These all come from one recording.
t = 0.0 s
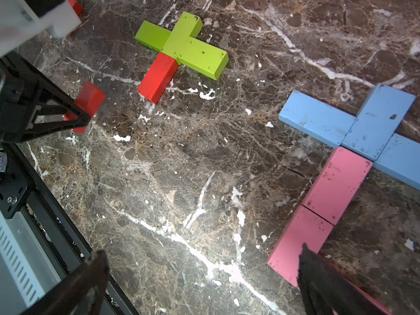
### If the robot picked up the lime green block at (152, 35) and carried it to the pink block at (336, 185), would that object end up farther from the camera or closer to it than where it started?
closer

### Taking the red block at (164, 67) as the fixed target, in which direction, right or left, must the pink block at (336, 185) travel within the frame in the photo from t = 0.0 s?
left

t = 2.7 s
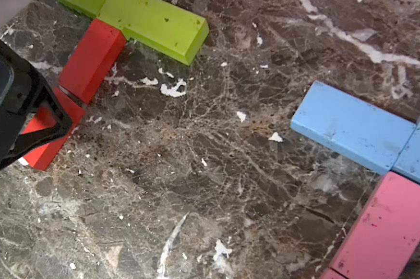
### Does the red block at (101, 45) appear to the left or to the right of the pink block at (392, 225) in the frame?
left

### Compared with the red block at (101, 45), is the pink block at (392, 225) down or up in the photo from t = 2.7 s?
down

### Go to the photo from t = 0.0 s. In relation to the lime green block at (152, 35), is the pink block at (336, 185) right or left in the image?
right

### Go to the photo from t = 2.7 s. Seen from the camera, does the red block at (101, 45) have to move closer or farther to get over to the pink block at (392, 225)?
closer

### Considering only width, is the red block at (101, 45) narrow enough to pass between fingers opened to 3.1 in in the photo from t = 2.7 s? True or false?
true

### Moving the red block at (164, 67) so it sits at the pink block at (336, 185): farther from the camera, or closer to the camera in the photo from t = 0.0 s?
closer

